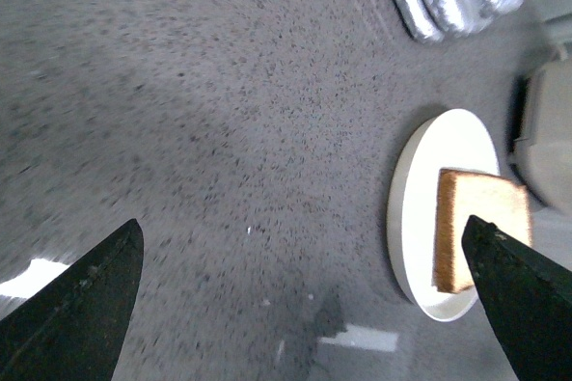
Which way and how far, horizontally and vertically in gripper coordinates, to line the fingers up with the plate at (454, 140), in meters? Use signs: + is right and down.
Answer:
(0.172, 0.099)
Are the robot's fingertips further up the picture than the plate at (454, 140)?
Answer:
No.
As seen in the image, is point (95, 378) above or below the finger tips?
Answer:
Below.
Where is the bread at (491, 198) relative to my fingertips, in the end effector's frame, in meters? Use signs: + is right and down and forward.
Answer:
(0.195, 0.134, 0.200)
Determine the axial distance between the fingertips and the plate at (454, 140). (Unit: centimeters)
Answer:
24.5
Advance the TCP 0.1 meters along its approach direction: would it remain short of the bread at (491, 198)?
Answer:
Yes.
